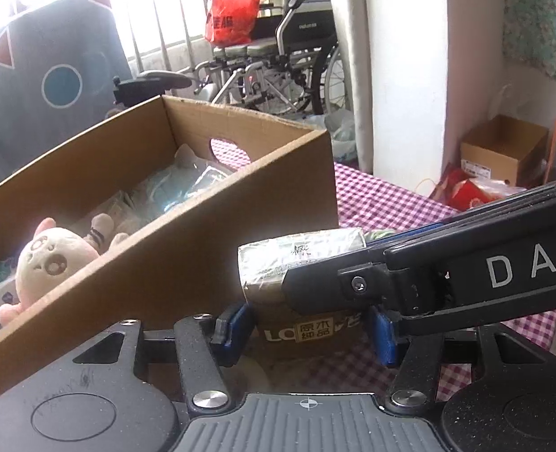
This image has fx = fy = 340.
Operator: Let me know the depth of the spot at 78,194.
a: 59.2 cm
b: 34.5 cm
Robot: b
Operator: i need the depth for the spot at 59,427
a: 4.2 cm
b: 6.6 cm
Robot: a
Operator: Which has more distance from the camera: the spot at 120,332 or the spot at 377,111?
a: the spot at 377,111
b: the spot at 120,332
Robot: a
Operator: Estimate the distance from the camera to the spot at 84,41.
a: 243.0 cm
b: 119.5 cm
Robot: b
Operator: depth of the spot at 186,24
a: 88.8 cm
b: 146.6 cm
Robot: b
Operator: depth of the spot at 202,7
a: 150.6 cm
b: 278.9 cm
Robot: a
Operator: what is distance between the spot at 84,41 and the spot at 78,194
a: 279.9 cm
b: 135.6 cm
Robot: b
